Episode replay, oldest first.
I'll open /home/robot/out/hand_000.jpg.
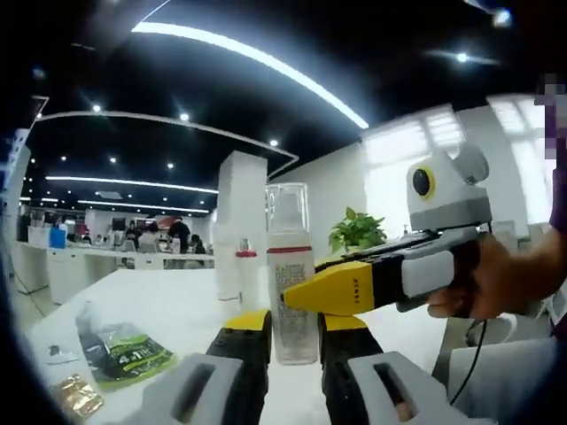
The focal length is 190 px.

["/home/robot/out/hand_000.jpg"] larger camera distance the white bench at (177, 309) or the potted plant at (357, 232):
the potted plant
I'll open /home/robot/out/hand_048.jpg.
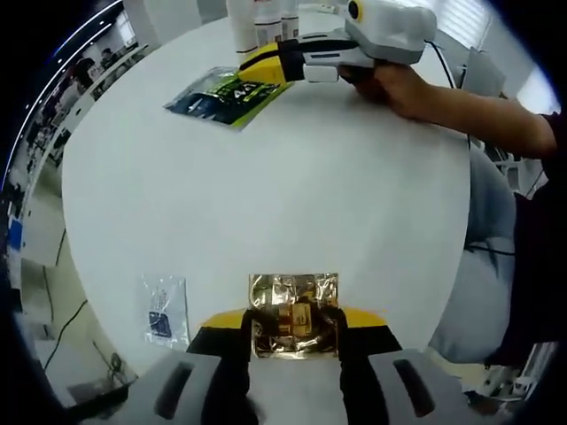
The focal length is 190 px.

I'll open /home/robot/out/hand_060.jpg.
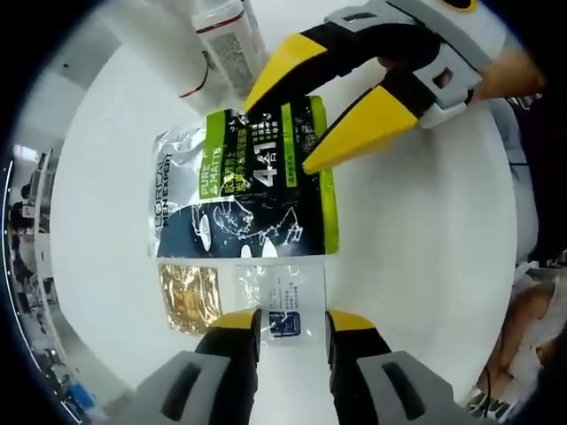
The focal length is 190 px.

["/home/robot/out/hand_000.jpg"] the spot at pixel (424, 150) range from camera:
185.2 centimeters
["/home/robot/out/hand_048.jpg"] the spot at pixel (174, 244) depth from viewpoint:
13.1 centimeters
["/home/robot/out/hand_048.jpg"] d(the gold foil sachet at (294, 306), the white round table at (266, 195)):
8.4 centimeters
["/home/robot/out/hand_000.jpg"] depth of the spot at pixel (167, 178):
364.5 centimeters
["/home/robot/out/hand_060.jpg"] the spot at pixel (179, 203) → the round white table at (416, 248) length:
18.3 centimeters
